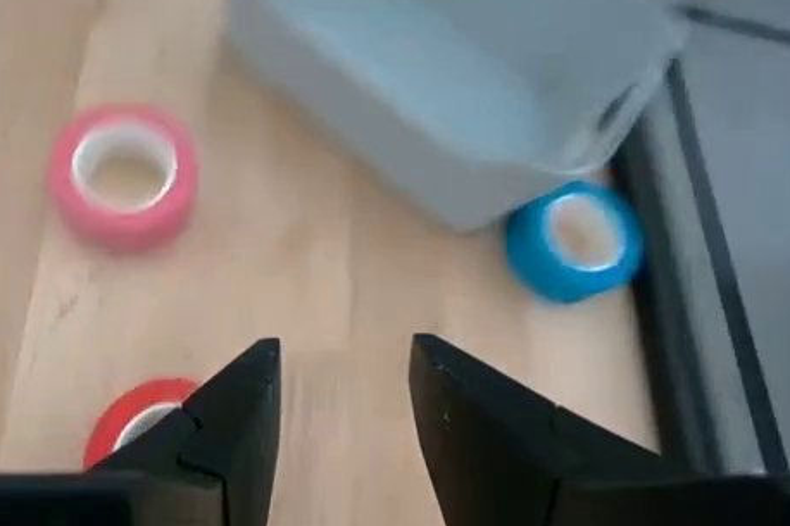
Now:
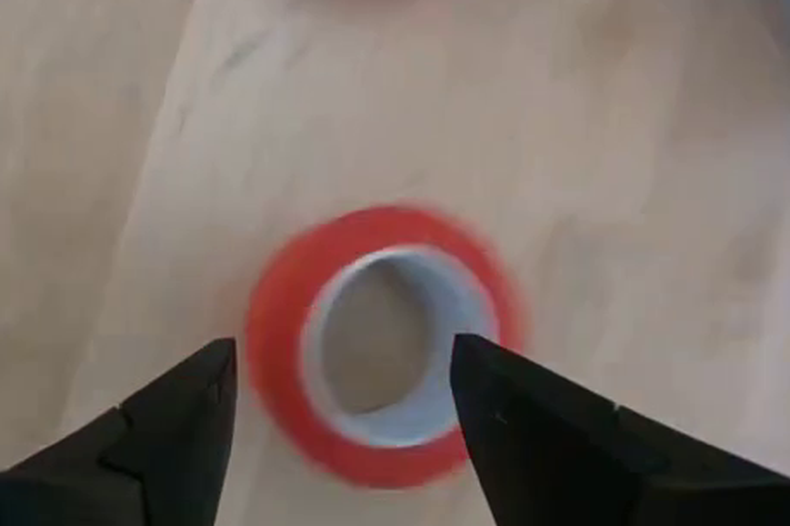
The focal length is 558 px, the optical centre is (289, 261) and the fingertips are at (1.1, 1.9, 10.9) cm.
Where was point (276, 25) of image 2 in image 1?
[84, 289]
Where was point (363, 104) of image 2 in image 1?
[147, 322]
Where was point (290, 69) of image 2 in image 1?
[98, 312]
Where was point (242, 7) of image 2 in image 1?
[63, 280]
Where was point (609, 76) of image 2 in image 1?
[304, 264]
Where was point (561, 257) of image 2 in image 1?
[295, 379]
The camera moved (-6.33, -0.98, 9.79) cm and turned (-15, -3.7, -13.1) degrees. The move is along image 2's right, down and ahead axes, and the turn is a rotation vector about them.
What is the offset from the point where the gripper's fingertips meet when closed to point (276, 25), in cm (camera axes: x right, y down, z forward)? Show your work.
Match in image 1: (84, 289)
Lens distortion: small
Corrected for the turn = (84, 289) rotated by (15, 3.7, 13.1) degrees = (134, 99)
Parallax in x = 134 - 276 = -142 px
Pixels from centre = 134 - 289 = -155 px
Depth = (focal length * move right - pixels from centre * move ahead) / parallax = (558 * (-6.33) - (-155) * 9.79) / (-142) = (-3532.14 - (-1517.45)) / (-142) = -2014.69 / (-142) = 14.2 cm
Right of the camera = (x - centre x) * depth / focal length = (276 - 289) * 14.2 / 558 = -0.3 cm
Down from the camera = (y - centre y) * depth / focal length = (25 - 261) * 14.2 / 558 = -6.0 cm
From the fingertips = (right, down, depth) - fingertips = (-0.3, -6.0, 14.2) - (1.1, 1.9, 10.9) = (-1.4, -7.9, 3.3) cm
Would closing now pinch that exact spot? no
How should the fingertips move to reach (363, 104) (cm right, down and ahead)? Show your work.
Match in image 1: (147, 322)
Lens distortion: small
Corrected for the turn = (147, 322) rotated by (15, 3.7, 13.1) degrees = (190, 147)
Parallax in x = 190 - 363 = -173 px
Pixels from centre = 190 - 289 = -99 px
Depth = (focal length * move right - pixels from centre * move ahead) / parallax = (558 * (-6.33) - (-99) * 9.79) / (-173) = (-3532.14 - (-969.21)) / (-173) = -2562.93 / (-173) = 14.8 cm
Right of the camera = (x - centre x) * depth / focal length = (363 - 289) * 14.8 / 558 = 2.0 cm
Down from the camera = (y - centre y) * depth / focal length = (104 - 261) * 14.8 / 558 = -4.2 cm
From the fingertips = (right, down, depth) - fingertips = (2.0, -4.2, 14.8) - (1.1, 1.9, 10.9) = (0.9, -6.1, 3.9) cm
Would closing now pinch that exact spot? no
